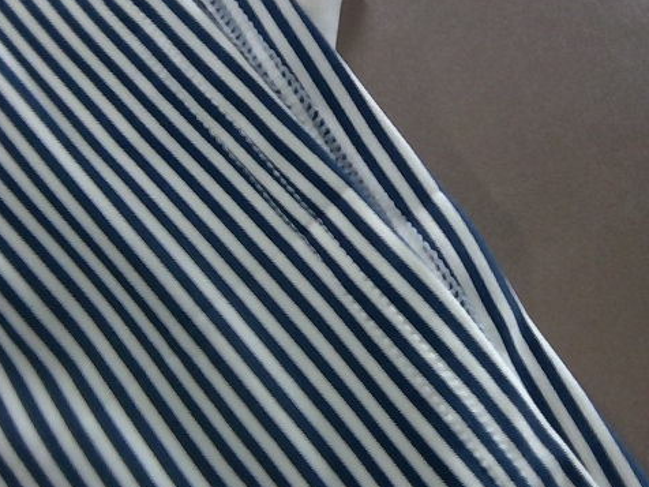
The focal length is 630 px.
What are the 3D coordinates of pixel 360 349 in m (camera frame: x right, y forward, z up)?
(0.009, 0.154, -0.026)

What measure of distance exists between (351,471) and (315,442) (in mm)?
11

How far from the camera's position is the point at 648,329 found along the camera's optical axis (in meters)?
0.157

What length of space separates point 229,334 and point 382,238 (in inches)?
1.76

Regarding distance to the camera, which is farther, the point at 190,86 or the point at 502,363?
the point at 190,86

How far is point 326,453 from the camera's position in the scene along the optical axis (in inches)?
5.90

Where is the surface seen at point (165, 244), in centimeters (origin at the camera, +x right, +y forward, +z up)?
(-4.1, 16.5, 0.0)

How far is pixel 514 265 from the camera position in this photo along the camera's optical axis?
16.5 centimetres

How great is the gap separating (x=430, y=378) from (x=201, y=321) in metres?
0.058

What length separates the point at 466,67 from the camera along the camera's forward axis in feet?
0.592

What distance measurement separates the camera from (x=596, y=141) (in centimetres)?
17.1

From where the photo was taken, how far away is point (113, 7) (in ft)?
0.595

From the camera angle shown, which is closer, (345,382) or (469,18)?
(345,382)

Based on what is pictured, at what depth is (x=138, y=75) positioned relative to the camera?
6.99 inches

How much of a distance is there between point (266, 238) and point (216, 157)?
0.027 metres

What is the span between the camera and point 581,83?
0.575ft

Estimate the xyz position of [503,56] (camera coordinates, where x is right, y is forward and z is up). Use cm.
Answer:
(5.2, 18.0, 5.5)

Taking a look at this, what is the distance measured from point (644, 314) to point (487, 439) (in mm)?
54

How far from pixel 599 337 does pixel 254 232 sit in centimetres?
9.3

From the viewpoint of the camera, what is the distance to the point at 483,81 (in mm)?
179

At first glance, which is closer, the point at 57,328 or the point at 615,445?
the point at 615,445
